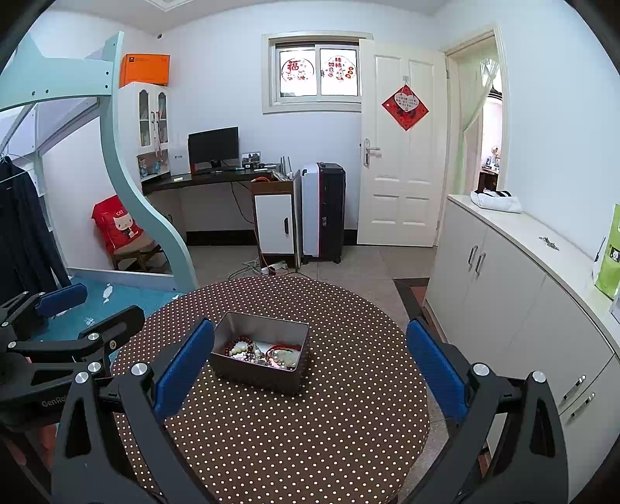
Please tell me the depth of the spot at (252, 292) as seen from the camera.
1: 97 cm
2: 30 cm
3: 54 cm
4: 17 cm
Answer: 3
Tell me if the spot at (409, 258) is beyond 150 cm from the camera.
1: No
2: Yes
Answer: 2
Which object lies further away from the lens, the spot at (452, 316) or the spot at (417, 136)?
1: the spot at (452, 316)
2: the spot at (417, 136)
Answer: 2
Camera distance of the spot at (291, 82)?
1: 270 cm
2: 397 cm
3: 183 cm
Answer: 3
